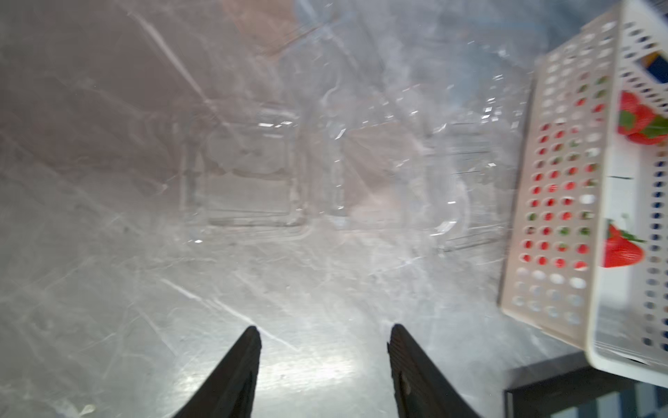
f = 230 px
Measured along the approach axis, the fingertips are short of the white basket at (x=564, y=309) by 8.4 centimeters.
The side offset from the fingertips to the white basket at (x=564, y=309) works out to 21.2 centimeters to the right.
